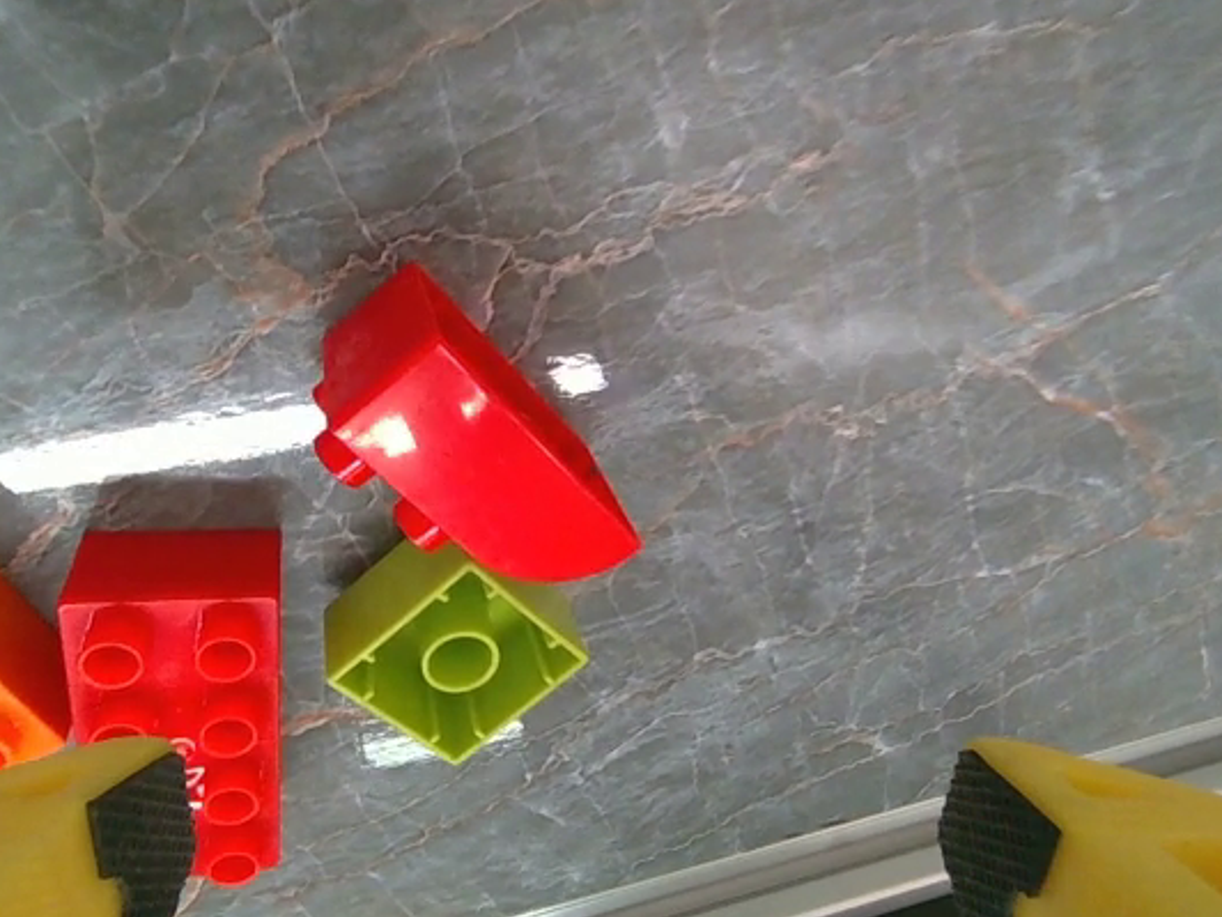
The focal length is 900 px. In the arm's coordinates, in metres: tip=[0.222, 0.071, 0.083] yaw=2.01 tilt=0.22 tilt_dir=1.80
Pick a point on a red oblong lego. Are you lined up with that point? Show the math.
Red oblong lego: at (428, 407)
Going straight down, the gripper lands at: (502, 550)
Offset right in the image ≈ -0.009 m
Offset up in the image ≈ 0.024 m
Image right, in the arm's axes = (cos(yaw), sin(yaw)) = (cos(2.01), sin(2.01)) = (-0.425, 0.905)
Image up, in the arm's axes = (-sin(yaw), cos(yaw)) = (-0.905, -0.425)
Move = offset right × image right + offset up × image up = -0.009 × (-0.425, 0.905) + 0.024 × (-0.905, -0.425) = (-0.018, -0.018) m
New position = tip + move = (0.222, 0.071) + (-0.018, -0.018) = (0.204, 0.053) m
Length of the move = √((-0.018)² + (-0.018)²) = 0.025 m
Lined up (within 0.02 m)? 0.025 ≥ 0.02, so no
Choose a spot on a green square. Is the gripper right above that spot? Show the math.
Green square: at (444, 644)
Going straight down, the gripper lands at: (502, 550)
Offset right in the image ≈ -0.009 m
Offset up in the image ≈ -0.030 m
Image right, in the arm's axes = (cos(yaw), sin(yaw)) = (cos(2.01), sin(2.01)) = (-0.425, 0.905)
Image up, in the arm's axes = (-sin(yaw), cos(yaw)) = (-0.905, -0.425)
Move = offset right × image right + offset up × image up = -0.009 × (-0.425, 0.905) + (-0.030) × (-0.905, -0.425) = (0.031, 0.005) m
New position = tip + move = (0.222, 0.071) + (0.031, 0.005) = (0.253, 0.076) m
Length of the move = √(0.031² + 0.005²) = 0.031 m
Lined up (within 0.02 m)? 0.031 ≥ 0.02, so no
